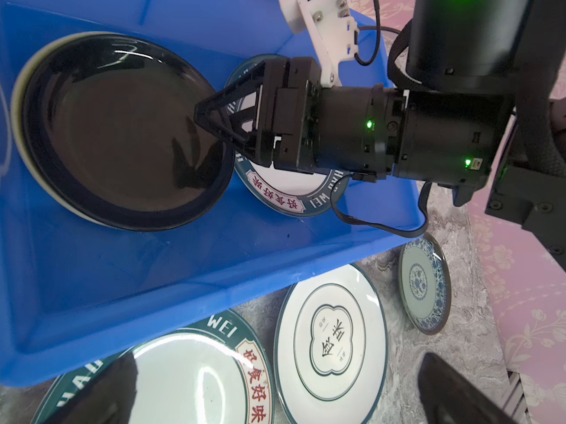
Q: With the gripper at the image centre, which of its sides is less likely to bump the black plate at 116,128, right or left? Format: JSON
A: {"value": "right"}
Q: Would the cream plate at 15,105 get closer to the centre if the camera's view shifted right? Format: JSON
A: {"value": "no"}
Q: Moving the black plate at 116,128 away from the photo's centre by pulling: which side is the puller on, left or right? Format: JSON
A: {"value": "left"}
